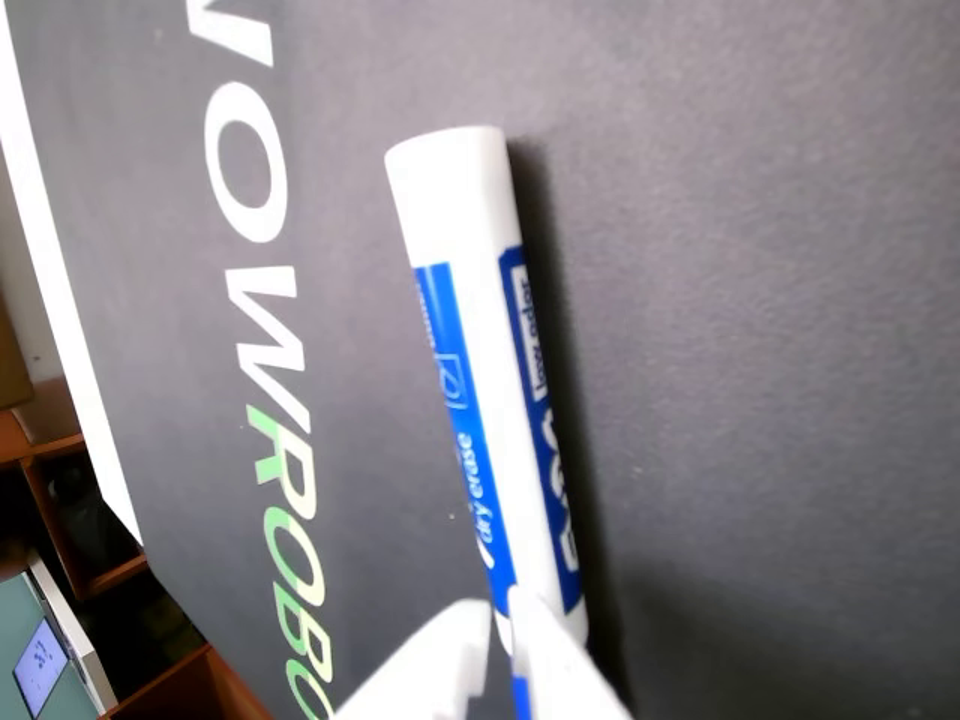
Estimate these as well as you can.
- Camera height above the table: 7.4 centimeters.
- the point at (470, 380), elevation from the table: 1.7 centimeters.
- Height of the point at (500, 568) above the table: 1.7 centimeters.
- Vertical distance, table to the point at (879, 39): 0.0 centimeters.
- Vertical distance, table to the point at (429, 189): 1.6 centimeters.
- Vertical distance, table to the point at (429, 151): 1.5 centimeters.
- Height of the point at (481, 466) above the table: 1.7 centimeters.
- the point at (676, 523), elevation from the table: 0.0 centimeters.
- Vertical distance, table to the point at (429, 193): 1.6 centimeters.
